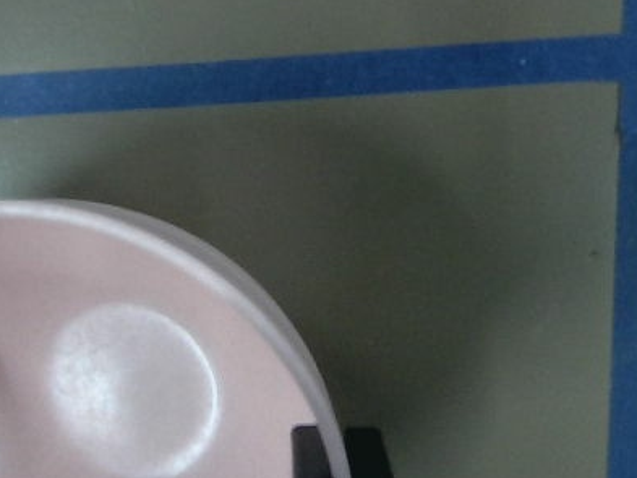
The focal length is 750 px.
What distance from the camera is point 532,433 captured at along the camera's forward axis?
19.2 centimetres

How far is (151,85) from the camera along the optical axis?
171 mm

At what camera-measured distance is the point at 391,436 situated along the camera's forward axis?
193 mm

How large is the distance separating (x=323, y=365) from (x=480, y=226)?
5.1 centimetres

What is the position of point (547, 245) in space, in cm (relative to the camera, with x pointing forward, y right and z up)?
(18.0, 5.3, -0.1)

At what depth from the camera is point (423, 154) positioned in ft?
0.572

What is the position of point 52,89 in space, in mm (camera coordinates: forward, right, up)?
(172, -62, 35)

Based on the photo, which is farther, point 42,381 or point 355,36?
point 42,381

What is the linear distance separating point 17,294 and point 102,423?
0.041 metres

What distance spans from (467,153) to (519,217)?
0.020 meters

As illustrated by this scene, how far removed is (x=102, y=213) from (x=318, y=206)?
2.04 inches

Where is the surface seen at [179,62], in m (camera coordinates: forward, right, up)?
(0.170, -0.032, 0.040)

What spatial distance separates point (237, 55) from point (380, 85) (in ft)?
0.108

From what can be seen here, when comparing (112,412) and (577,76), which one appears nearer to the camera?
(577,76)

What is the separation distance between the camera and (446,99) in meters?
0.171

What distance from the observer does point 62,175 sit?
177mm

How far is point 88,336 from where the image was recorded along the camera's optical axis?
18.5 cm

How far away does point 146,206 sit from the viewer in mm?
179

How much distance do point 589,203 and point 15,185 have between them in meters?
0.136

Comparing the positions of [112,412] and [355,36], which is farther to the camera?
[112,412]

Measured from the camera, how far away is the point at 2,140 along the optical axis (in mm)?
175
